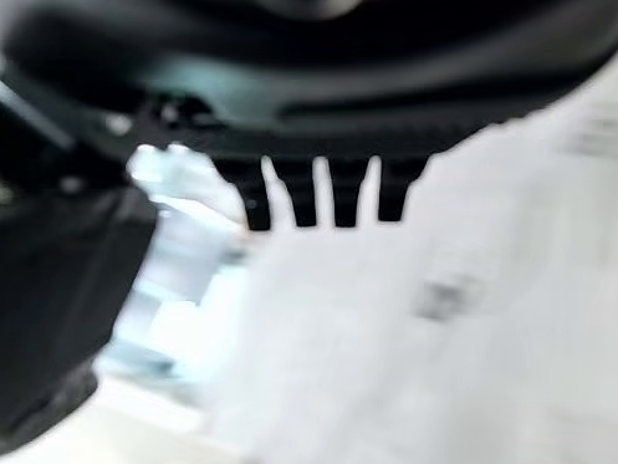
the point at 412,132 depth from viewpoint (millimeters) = 68
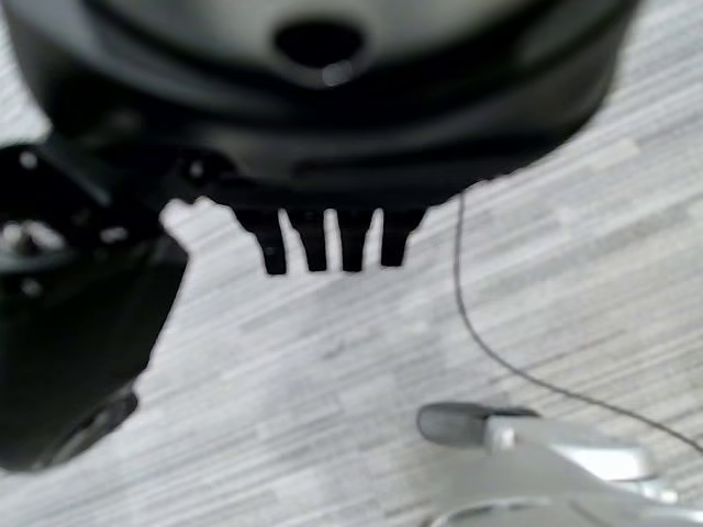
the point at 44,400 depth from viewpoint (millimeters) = 66
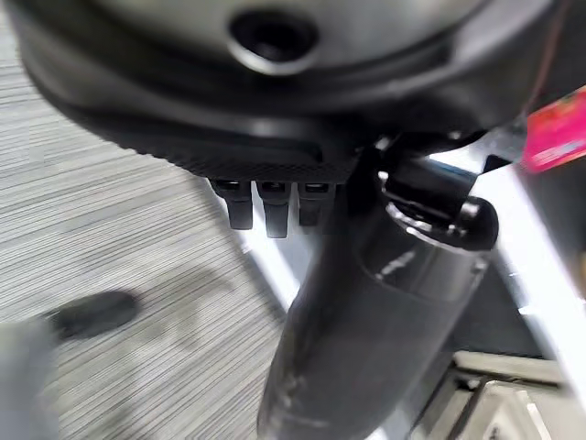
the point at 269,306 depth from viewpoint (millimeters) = 652
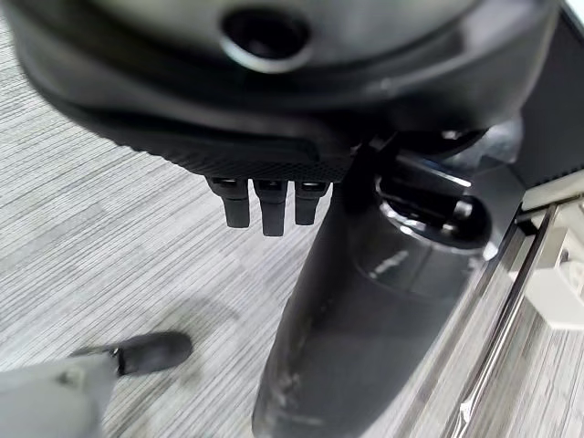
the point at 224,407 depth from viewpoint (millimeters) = 525
